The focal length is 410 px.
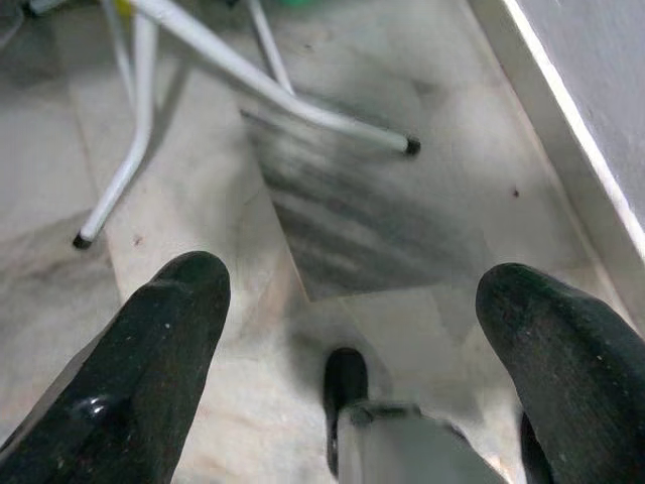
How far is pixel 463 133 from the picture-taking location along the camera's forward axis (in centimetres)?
74.0

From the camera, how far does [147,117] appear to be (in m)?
0.553

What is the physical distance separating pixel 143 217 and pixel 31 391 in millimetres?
316

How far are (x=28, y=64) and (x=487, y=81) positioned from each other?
89.8 cm

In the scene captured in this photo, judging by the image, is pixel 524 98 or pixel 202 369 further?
pixel 524 98

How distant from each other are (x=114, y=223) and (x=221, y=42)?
396 mm

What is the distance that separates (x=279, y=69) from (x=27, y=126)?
0.518 m

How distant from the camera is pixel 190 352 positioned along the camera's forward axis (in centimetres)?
7.6

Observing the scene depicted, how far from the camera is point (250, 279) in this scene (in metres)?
0.669

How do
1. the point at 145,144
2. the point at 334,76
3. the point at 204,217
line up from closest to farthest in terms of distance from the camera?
the point at 145,144 < the point at 204,217 < the point at 334,76

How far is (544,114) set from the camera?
0.710 meters

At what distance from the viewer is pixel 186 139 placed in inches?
28.21

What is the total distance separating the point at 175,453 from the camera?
7.4 cm

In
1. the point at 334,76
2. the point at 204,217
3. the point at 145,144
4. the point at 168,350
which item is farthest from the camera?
the point at 334,76

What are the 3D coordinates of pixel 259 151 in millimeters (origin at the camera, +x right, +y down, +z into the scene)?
(-122, -157, 716)

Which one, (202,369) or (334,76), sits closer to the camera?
(202,369)

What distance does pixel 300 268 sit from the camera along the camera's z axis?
0.675 metres

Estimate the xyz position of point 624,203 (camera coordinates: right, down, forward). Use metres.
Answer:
(0.446, -0.059, 0.620)

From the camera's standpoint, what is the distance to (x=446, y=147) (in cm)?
73.2

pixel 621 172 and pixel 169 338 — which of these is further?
pixel 621 172

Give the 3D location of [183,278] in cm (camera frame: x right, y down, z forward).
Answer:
(-2.9, 0.7, 8.1)

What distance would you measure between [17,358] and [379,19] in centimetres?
87.3

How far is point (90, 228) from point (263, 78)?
15.34 inches
